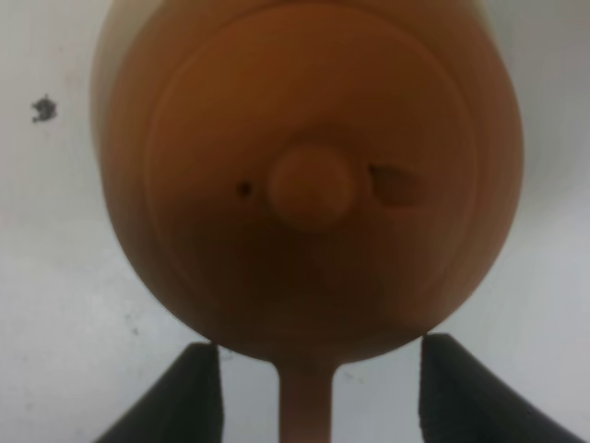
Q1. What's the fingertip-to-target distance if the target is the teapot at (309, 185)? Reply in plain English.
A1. 2in from the fingertips.

